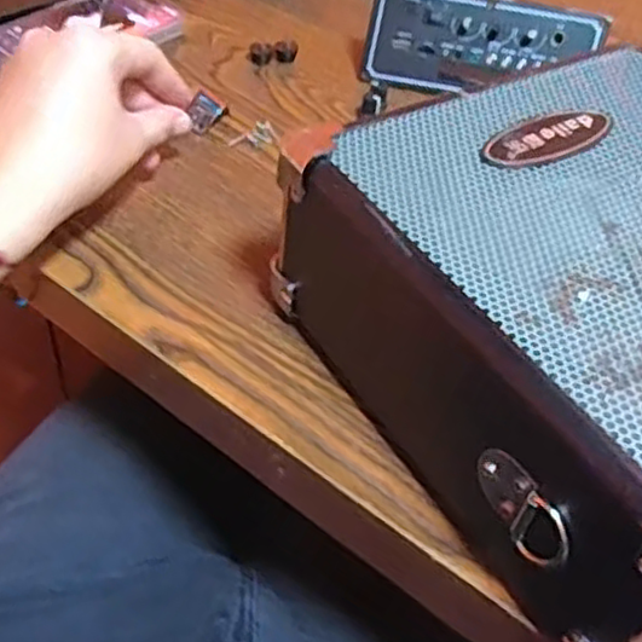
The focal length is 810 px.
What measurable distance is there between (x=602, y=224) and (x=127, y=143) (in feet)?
0.752

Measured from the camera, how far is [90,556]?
1.526ft

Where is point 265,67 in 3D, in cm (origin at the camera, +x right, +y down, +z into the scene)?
(-4.1, -17.6, 57.7)

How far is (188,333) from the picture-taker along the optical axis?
40.3 centimetres

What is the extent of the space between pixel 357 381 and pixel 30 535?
23.2 centimetres

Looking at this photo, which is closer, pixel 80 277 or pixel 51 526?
pixel 80 277

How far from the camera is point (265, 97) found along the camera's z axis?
550 mm

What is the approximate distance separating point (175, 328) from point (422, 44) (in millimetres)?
282

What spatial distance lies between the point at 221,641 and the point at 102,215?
0.248 meters

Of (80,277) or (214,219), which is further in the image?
(214,219)

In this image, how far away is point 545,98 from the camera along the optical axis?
39.1 cm

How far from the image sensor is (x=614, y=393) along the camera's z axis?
0.890 feet

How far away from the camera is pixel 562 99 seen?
1.283 ft

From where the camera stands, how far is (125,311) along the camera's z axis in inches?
16.13

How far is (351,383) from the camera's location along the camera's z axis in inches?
15.08

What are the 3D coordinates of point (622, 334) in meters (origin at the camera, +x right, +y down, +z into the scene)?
(0.104, 0.006, 0.292)

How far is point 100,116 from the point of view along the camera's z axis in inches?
15.74

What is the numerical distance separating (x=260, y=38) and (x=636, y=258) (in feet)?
1.242

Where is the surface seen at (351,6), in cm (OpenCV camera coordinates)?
(2.1, -24.1, 64.8)

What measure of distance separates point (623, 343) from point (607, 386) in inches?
0.89
